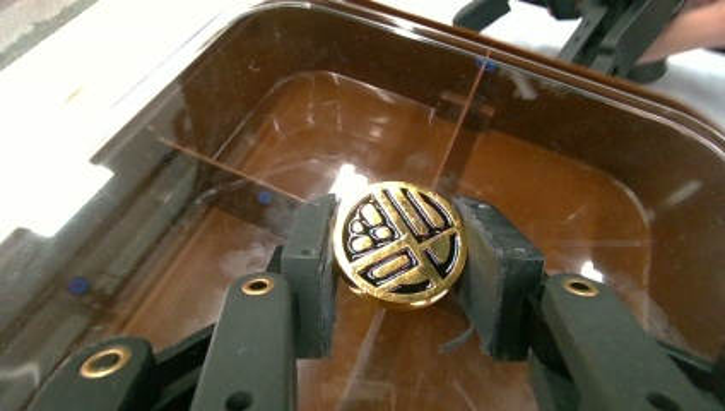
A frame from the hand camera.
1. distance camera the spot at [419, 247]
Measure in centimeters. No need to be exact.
9cm
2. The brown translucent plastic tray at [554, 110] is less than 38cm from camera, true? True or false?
True
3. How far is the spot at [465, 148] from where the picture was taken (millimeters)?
229mm
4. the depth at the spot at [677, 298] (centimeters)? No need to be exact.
17cm
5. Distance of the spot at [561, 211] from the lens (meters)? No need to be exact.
0.21m
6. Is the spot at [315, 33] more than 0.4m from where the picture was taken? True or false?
False
